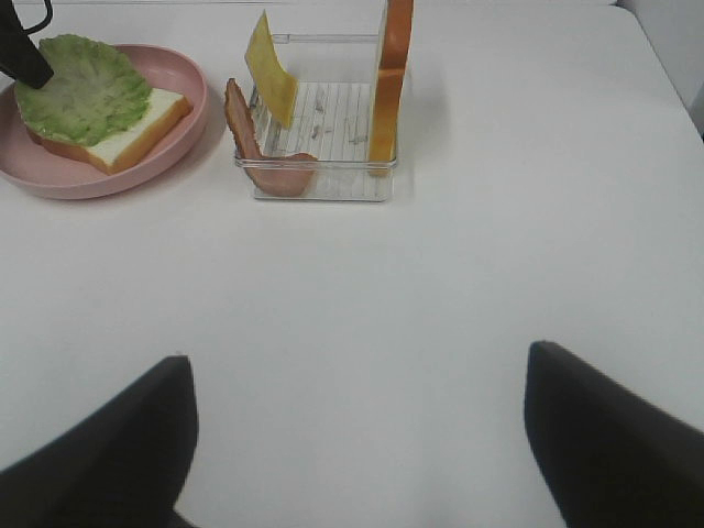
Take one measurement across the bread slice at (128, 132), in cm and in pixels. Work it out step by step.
Physical size ≈ 12.0 cm
Edge pixels: (62, 156), (189, 111)
Size in the image = √((189 − 62)² + (156 − 111)²) = 135 px
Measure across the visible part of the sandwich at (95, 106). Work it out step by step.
Physical size ≈ 11.5 cm
Edge pixels: (62, 156), (128, 57)
Size in the image = √((128 − 62)² + (156 − 57)²) = 119 px
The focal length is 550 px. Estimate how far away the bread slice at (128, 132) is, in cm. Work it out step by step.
Depth = focal length × physical size / size in the image = 550 × 12.0 / 135 = 48.9 cm
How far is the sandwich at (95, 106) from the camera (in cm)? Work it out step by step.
Depth = focal length × physical size / size in the image = 550 × 11.5 / 119 = 53.2 cm
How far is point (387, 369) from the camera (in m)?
0.370
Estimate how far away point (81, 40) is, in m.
0.508
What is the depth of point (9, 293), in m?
0.417
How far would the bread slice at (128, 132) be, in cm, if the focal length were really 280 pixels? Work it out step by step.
Depth = focal length × physical size / size in the image = 280 × 12.0 / 135 = 24.9 cm
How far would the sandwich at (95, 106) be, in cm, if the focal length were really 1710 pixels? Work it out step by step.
Depth = focal length × physical size / size in the image = 1710 × 11.5 / 119 = 165.3 cm
